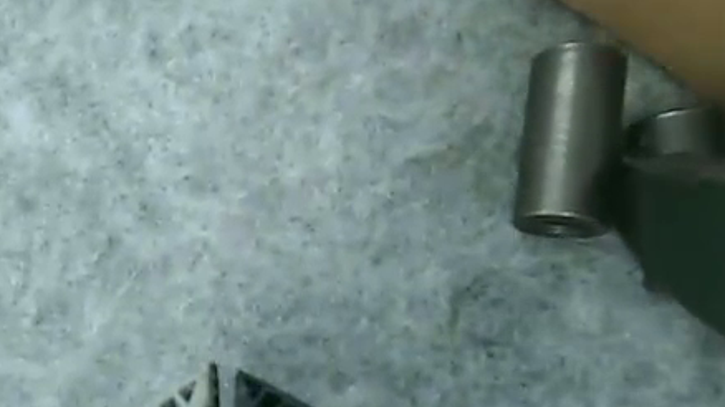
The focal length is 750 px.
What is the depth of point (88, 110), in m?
0.145
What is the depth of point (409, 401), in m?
0.148
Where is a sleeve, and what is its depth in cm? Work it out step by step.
Position in the image: (566, 139)
Endpoints: (557, 236), (584, 44)
Span in pixels = √((584 − 557)² + (236 − 44)²) = 194 px
Actual span ≈ 3.6 cm
Depth = focal length × actual span / span in pixels = 750 × 3.6 / 194 = 13.9 cm
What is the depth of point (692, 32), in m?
0.139
